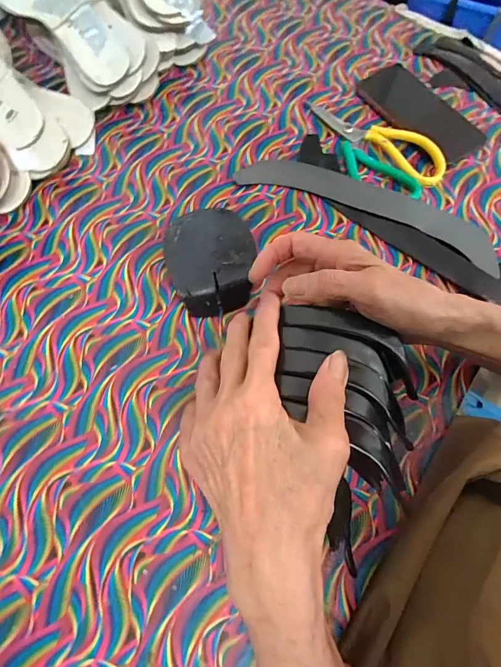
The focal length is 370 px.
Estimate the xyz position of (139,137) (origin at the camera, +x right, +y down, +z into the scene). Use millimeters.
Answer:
(-134, -238, 454)

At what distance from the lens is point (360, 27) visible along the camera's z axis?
0.56 m

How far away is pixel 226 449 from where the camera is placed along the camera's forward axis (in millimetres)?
211

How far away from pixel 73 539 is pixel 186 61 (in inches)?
22.47

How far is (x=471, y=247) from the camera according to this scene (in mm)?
397

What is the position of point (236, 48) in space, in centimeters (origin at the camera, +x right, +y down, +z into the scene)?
(-2.0, -40.0, 52.5)

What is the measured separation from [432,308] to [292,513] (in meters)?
0.16

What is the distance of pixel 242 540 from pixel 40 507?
193 mm

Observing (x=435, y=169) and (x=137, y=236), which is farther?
(x=435, y=169)

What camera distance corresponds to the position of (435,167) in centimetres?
44.9

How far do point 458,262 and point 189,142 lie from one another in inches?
13.28

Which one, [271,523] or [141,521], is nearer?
[271,523]

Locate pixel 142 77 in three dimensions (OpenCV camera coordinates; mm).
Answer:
(-129, -305, 447)

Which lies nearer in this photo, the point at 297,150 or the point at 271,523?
the point at 271,523

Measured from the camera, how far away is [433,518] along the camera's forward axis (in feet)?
1.19

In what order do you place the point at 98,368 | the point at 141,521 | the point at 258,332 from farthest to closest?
1. the point at 98,368
2. the point at 141,521
3. the point at 258,332

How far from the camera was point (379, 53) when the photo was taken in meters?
0.53

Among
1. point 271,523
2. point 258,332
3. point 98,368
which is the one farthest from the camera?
point 98,368

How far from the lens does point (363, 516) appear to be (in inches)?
11.66

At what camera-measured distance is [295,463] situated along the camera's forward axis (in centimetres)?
19.9

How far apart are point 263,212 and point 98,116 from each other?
0.815 ft

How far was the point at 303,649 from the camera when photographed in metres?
0.18

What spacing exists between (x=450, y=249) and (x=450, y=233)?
0.02 metres
